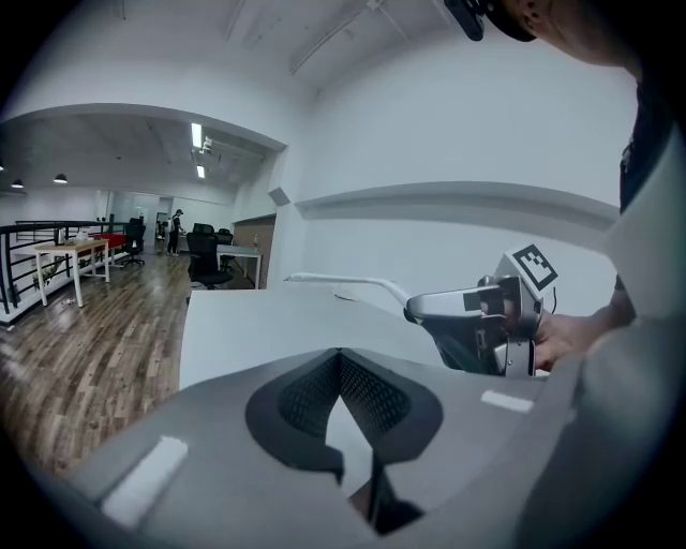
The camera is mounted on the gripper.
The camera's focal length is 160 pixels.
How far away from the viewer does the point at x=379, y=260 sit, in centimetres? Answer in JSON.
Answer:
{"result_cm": 105.8}
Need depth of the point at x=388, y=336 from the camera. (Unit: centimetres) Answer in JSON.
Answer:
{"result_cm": 67.0}
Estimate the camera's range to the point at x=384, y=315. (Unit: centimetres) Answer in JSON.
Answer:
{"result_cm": 90.9}
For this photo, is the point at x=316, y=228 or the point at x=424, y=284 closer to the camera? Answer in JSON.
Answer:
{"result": "point at x=424, y=284"}
